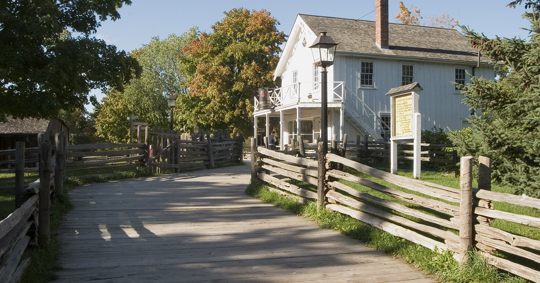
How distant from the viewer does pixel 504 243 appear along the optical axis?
492 centimetres

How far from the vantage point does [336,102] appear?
2355 centimetres

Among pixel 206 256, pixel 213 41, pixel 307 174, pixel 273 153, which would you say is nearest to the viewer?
pixel 206 256

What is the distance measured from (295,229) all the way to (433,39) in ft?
75.2

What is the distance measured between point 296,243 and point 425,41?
75.0 feet

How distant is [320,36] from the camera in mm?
10445

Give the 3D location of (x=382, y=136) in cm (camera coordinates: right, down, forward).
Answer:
(557, -25, 2461)

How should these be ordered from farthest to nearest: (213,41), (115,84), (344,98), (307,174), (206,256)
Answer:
1. (213,41)
2. (344,98)
3. (115,84)
4. (307,174)
5. (206,256)

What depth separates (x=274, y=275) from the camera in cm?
544

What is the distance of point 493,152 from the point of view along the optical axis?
9.02 m

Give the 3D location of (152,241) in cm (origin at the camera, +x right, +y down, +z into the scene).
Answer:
(-167, 143, 709)

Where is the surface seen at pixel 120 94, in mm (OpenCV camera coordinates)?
(-15887, -5015, 52969)

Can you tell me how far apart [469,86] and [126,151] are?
11.4m

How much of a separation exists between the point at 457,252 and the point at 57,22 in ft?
52.4

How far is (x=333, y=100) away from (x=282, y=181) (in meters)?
12.9

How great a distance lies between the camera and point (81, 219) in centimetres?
871

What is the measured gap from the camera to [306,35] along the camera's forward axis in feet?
85.1

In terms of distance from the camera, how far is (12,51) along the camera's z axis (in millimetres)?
16234

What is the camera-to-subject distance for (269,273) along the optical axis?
5531 millimetres

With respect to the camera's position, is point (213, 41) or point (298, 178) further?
point (213, 41)

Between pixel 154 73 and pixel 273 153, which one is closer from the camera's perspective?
pixel 273 153

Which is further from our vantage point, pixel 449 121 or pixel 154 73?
pixel 154 73

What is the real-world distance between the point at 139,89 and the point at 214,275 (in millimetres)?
47228
